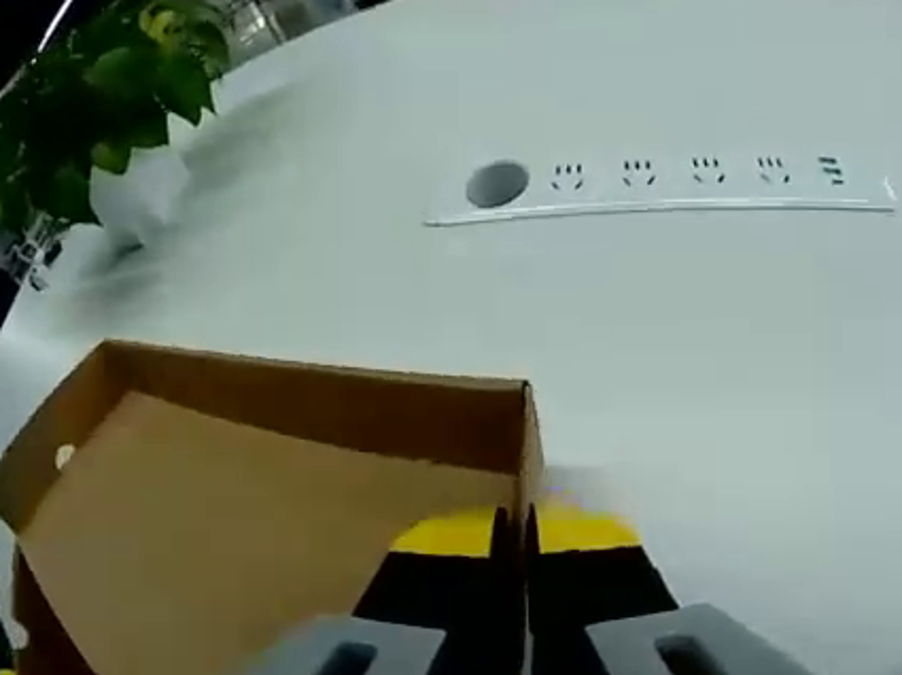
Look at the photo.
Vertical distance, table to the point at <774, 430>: 0.000m
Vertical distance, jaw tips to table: 0.044m
